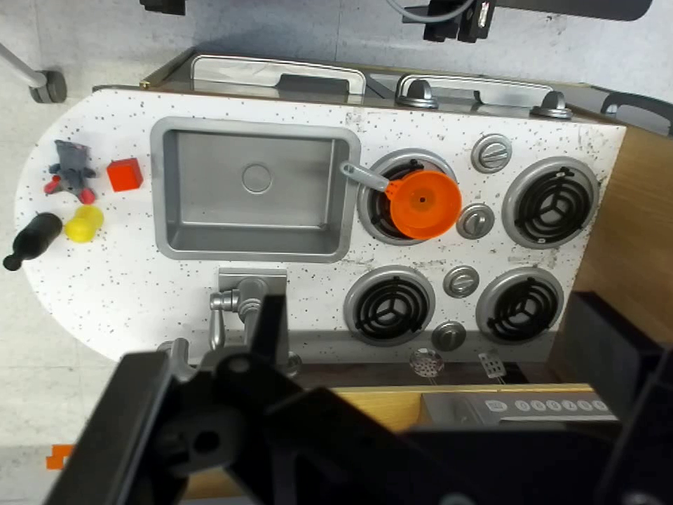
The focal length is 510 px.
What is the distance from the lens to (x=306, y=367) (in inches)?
29.99

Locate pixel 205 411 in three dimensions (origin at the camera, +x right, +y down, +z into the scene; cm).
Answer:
(-2.8, 3.4, 11.1)

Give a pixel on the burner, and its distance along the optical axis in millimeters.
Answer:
[381, 211], 666 millimeters

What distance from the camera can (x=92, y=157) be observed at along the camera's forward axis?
597 millimetres

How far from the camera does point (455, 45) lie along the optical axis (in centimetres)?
112.2

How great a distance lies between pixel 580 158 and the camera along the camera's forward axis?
674 mm

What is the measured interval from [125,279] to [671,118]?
2.406 feet

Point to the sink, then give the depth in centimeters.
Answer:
(209, 189), 70.8 centimeters

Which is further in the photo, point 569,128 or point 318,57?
point 318,57

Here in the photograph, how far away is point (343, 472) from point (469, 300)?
2.307ft

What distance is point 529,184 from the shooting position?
67.6cm

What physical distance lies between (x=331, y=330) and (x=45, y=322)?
0.91m

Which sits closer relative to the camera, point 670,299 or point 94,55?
point 670,299

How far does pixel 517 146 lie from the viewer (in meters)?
0.66

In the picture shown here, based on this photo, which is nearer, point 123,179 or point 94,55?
point 123,179

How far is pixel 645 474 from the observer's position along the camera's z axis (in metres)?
0.07

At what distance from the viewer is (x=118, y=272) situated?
674 millimetres

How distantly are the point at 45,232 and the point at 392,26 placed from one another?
2.670ft

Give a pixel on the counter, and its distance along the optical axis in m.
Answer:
(111,294), 0.687 m

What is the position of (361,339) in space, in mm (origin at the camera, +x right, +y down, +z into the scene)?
(37, 128, 756)
